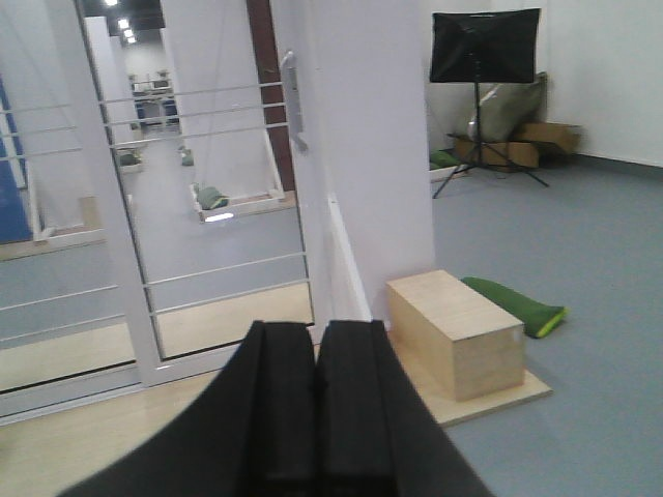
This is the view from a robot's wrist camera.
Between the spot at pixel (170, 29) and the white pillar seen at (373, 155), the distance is 2.5 feet.
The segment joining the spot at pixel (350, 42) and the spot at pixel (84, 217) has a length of 3.3 feet.
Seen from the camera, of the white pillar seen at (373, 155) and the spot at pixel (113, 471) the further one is the white pillar seen at (373, 155).
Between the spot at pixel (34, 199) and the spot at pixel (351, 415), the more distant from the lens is the spot at pixel (34, 199).
